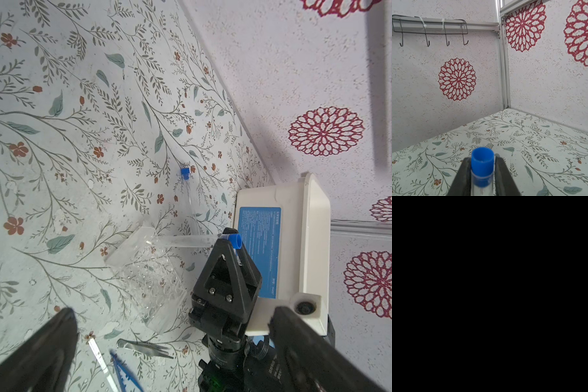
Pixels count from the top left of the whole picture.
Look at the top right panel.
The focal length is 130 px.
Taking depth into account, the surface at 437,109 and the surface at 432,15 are 336 mm apart.
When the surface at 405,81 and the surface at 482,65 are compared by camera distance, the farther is the surface at 482,65.
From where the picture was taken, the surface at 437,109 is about 524 mm away.
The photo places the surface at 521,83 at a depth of 614 mm.
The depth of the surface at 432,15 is 453 mm.
